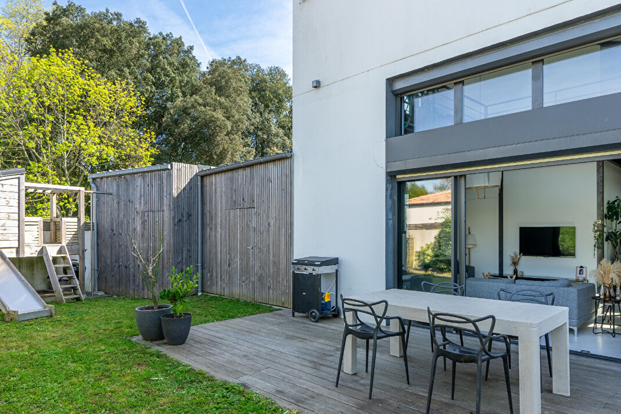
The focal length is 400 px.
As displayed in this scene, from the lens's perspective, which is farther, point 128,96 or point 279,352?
point 128,96

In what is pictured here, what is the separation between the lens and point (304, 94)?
7.43 m

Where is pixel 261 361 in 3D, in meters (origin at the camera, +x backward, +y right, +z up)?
(-4.31, -0.54, -1.74)

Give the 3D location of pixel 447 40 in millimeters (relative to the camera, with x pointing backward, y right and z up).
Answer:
(-5577, 1871, 2246)

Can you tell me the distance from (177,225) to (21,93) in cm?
847

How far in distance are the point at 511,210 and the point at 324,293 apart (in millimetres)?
5453

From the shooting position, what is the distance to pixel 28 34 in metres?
15.5

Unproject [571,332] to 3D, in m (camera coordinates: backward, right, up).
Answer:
(-5.51, 3.72, -1.79)

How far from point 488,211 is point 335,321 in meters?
5.32

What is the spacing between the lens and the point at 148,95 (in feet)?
54.1

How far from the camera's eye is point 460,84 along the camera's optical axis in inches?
222

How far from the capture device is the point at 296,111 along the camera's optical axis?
763cm

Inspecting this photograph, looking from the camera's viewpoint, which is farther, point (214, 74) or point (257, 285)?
point (214, 74)

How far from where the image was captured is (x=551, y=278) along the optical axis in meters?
8.02

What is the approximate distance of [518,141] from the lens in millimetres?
4903

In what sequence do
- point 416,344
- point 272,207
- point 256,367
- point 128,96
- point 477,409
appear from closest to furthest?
point 477,409
point 256,367
point 416,344
point 272,207
point 128,96

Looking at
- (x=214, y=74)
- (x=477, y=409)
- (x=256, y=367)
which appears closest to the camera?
(x=477, y=409)

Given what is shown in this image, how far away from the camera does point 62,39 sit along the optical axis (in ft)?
48.9

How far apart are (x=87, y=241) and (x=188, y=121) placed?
26.6ft

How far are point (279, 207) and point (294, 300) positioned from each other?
1.91 m

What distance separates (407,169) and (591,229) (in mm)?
5040

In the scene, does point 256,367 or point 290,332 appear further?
point 290,332

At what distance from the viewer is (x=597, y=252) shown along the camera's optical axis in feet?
26.3
